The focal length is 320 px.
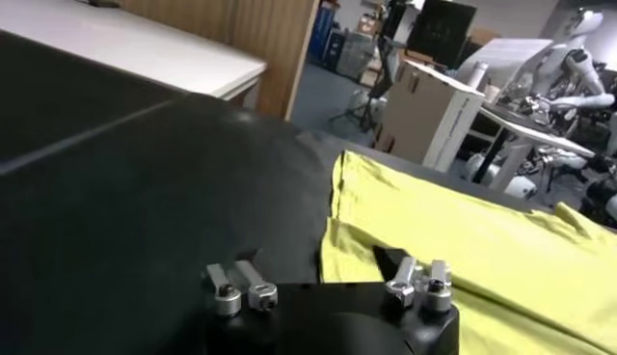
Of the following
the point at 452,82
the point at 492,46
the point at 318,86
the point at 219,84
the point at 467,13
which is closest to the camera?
the point at 219,84

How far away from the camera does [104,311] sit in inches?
7.35

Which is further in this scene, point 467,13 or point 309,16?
point 467,13

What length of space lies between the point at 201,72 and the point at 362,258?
58.5cm

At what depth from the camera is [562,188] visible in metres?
3.633

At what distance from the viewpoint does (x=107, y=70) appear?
1.719ft

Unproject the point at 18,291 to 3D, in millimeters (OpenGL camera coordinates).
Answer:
(-168, -65, -182)

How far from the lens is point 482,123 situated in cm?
381.4

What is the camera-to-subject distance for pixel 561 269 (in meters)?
0.382

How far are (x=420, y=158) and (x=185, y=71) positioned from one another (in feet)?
2.981

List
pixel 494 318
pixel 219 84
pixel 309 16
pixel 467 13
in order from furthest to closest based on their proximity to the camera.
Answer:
pixel 467 13 → pixel 309 16 → pixel 219 84 → pixel 494 318

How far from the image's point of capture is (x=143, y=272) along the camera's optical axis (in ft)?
0.712

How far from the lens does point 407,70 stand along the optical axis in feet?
5.127

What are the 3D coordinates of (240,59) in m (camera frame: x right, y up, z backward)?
(-0.207, 0.361, -0.958)

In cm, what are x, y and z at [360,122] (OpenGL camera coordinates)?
(58.1, 62.7, -358.9)

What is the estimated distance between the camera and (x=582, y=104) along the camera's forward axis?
2243 millimetres

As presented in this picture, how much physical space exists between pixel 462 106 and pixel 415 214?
869 mm

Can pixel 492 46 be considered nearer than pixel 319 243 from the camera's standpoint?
No

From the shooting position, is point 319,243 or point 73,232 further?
point 319,243

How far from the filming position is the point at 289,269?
0.258 metres

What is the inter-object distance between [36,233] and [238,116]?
336mm

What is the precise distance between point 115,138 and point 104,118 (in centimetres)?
5.4

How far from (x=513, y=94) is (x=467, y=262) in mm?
3081
